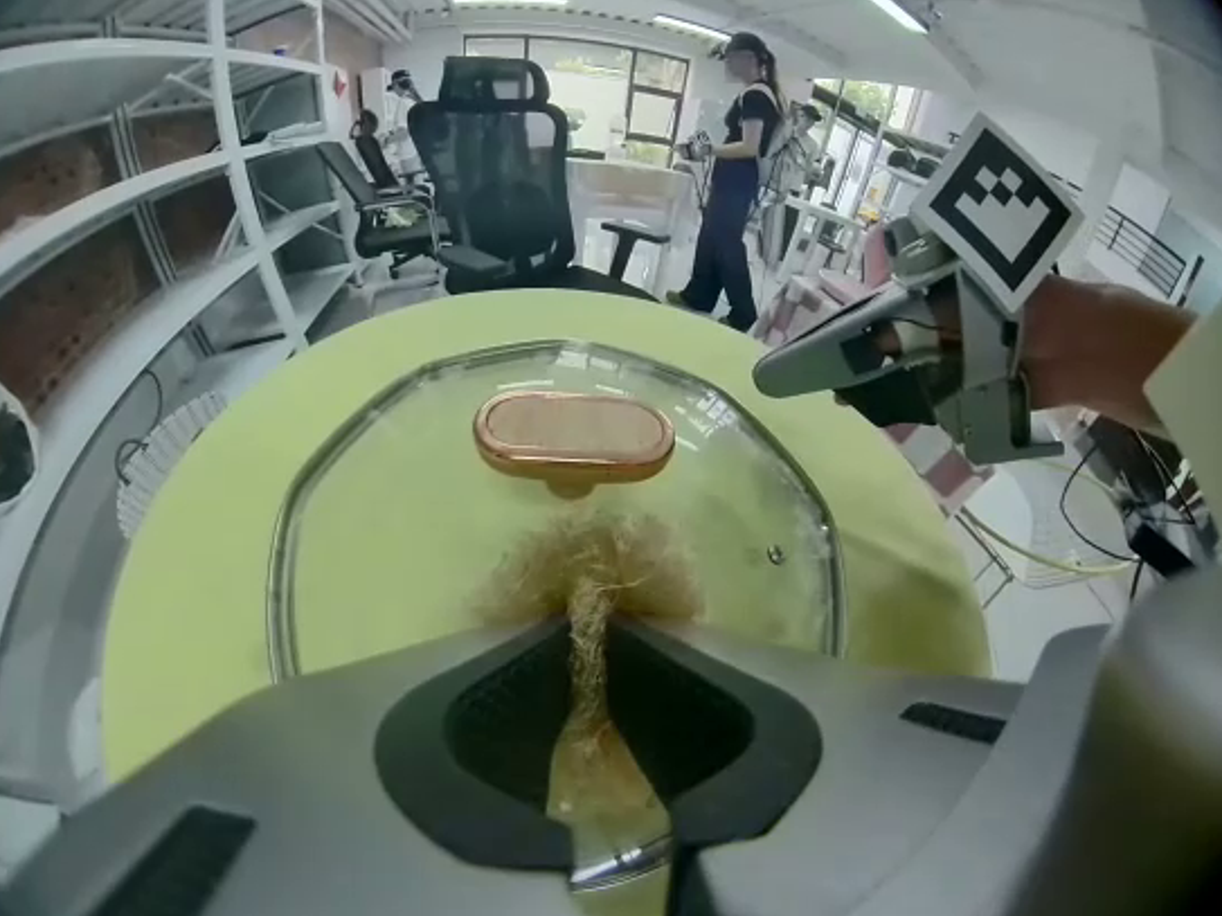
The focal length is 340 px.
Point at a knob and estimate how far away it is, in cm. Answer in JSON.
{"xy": [572, 435], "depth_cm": 12.0}
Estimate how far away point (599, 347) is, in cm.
27.0
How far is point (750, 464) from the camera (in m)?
0.212
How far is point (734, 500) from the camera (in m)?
0.193
